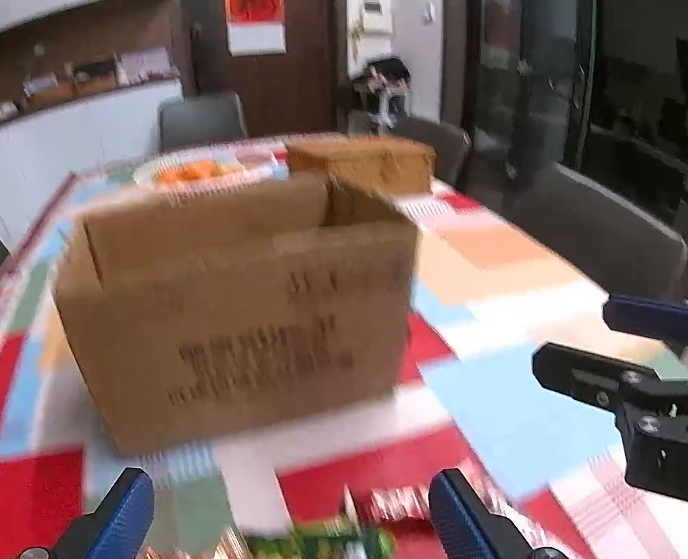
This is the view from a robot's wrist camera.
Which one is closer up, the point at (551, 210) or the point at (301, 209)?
point at (301, 209)
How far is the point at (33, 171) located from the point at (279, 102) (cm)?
149
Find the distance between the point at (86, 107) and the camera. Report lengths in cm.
165
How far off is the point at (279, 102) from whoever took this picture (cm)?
249
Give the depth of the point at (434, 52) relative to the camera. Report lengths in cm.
198
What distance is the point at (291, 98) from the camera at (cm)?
250
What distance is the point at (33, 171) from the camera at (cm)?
165
